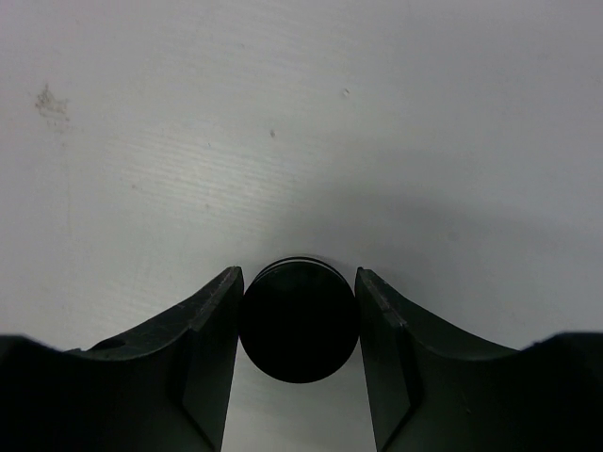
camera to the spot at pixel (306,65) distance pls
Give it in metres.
0.173 metres
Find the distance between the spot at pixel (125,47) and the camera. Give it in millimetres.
173 millimetres
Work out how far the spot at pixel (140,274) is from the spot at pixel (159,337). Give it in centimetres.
10.7 centimetres
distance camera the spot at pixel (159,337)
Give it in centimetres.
7.9 centimetres
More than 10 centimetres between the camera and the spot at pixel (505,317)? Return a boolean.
true
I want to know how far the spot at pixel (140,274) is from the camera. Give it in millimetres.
176 millimetres
